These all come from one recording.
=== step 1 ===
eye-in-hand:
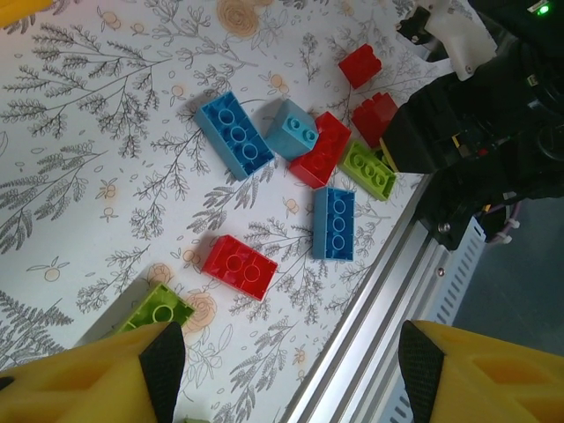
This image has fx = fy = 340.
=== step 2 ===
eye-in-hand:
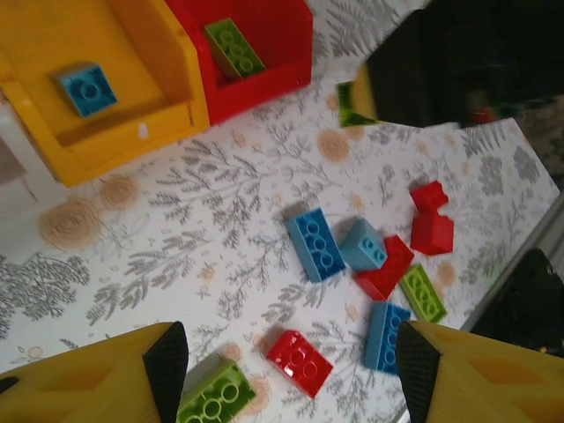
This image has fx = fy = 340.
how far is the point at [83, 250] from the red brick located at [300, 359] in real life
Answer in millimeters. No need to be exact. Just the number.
191
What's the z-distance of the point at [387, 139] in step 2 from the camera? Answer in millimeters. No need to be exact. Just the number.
417
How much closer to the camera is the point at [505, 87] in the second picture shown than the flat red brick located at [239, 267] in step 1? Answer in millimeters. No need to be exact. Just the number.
105
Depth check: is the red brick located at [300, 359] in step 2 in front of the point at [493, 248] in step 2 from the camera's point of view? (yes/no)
yes
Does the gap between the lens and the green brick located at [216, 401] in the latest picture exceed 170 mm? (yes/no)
yes
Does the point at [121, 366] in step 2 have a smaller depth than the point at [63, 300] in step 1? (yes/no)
yes
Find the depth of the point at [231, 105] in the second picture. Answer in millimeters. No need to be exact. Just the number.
297
